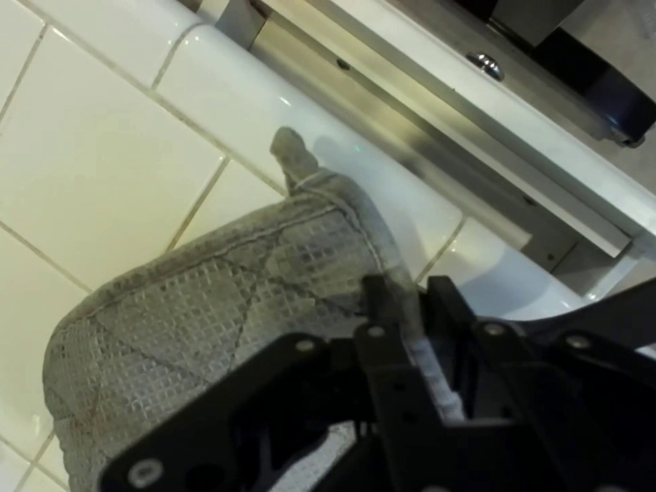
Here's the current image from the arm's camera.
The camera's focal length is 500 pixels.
Operator: Which of the point at (568,292) and the point at (612,132) is at the greater distance from the camera?
Robot: the point at (612,132)
Operator: What's nearer the camera in this picture, the point at (629,233) or the point at (560,108)?
Robot: the point at (629,233)
Operator: camera to the point at (52,158) distance pls
Round it. Spell it out.
Robot: twenty-six centimetres
Operator: If I'm looking through this camera, how far away is the point at (467,136)? Round it. Spell it out.
Robot: thirty-two centimetres
Operator: In this picture, how far from the camera is the point at (651,145)? Round it. Spell it out.
Robot: one hundred five centimetres
Operator: What is the distance between the point at (612,132) and the point at (560,108), measured point to point? Round it. Spell it out.
Robot: eleven centimetres
